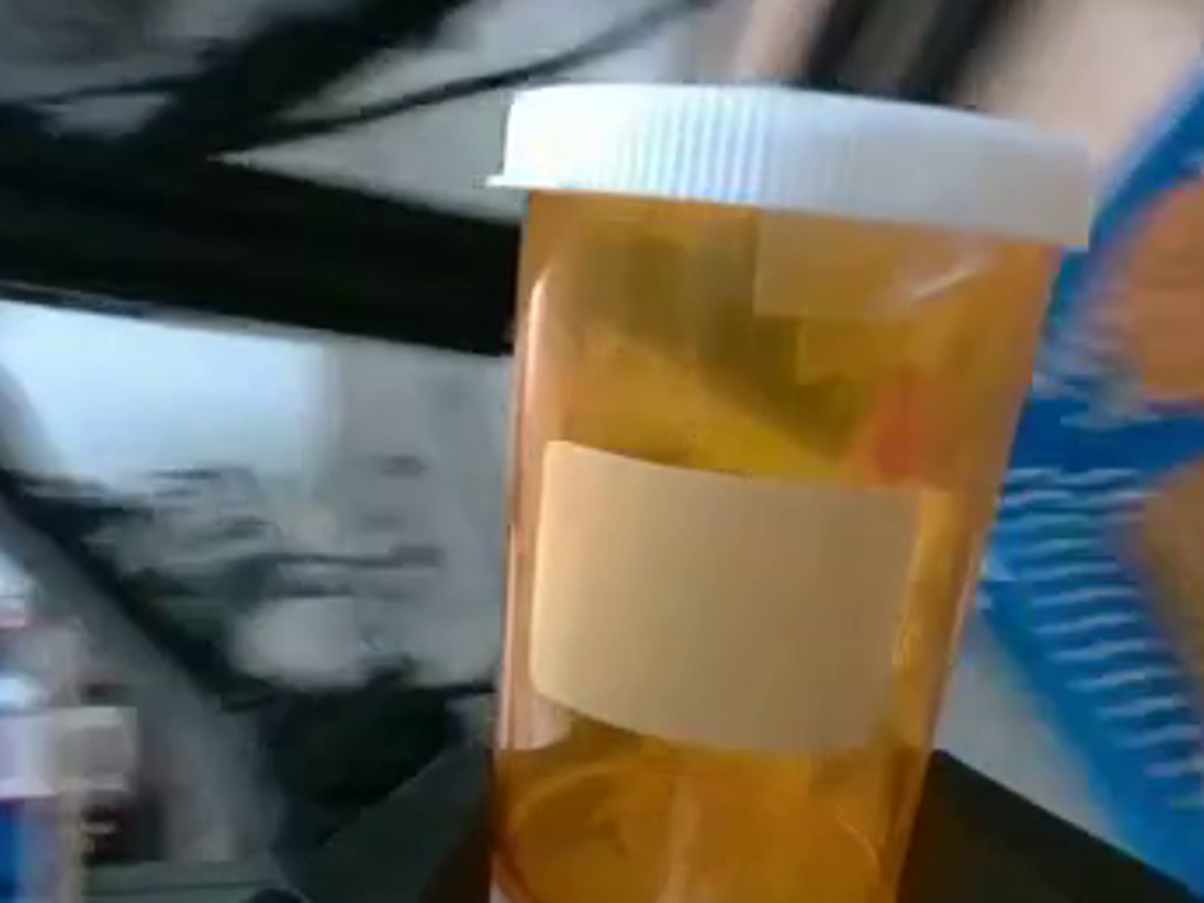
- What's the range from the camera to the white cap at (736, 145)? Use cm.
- 7.0 cm
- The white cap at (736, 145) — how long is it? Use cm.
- 3.9 cm
